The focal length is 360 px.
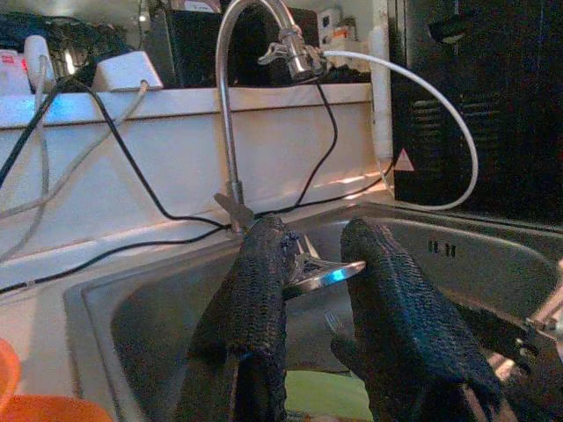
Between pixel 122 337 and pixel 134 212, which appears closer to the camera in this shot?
pixel 122 337

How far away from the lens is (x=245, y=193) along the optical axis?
65.8cm

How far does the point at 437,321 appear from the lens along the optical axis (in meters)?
0.06

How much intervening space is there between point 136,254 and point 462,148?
20.92 inches

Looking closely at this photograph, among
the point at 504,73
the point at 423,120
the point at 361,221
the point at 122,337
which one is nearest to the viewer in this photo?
the point at 361,221

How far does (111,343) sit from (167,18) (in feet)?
1.75

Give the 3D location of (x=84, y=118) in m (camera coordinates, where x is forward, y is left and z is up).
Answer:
(0.464, 0.255, 0.127)

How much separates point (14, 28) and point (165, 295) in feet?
1.30

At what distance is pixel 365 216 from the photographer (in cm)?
63.9

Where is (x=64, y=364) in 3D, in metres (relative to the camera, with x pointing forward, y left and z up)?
(0.314, 0.188, -0.130)

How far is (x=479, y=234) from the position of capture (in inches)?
19.94

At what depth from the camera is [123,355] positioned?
335mm

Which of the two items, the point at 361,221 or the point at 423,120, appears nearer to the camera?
the point at 361,221

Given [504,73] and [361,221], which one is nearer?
[361,221]

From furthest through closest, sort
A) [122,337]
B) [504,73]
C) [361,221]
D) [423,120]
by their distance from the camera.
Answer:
[423,120] > [504,73] > [122,337] > [361,221]

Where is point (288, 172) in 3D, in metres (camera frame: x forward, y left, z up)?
(0.705, -0.016, 0.084)

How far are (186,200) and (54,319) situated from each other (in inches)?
10.09

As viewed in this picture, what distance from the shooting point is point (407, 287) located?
0.227 ft

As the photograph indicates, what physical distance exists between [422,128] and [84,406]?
596mm

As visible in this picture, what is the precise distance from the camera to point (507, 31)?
0.47 meters

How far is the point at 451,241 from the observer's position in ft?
1.76

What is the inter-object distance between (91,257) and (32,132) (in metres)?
0.18

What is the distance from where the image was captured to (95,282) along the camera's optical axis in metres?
0.46
